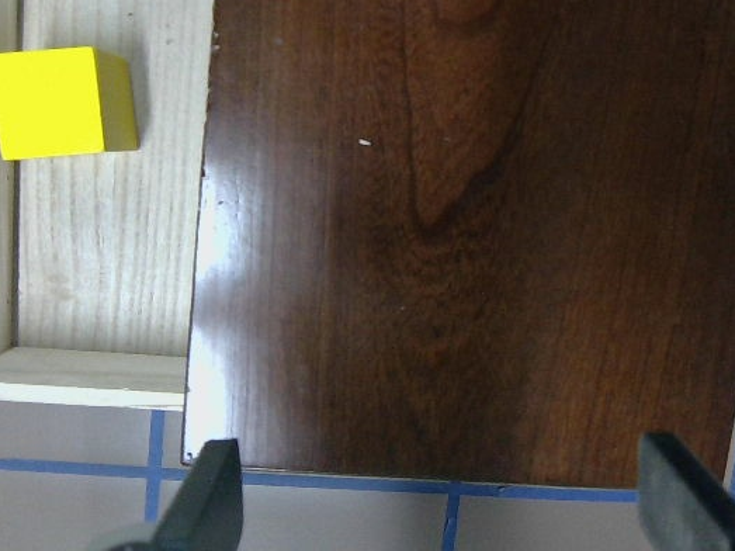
Along the tool's pointing axis, how far past the tip is the block? Answer in centimeters. Answer in JSON.
Answer: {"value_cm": 15.2}
what in-plane offset gets the end effector aligned with the block in the wrist cam view
Answer in centimeters. Answer in JSON. Positive means right and up.
Answer: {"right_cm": -16.3, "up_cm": 9.4}
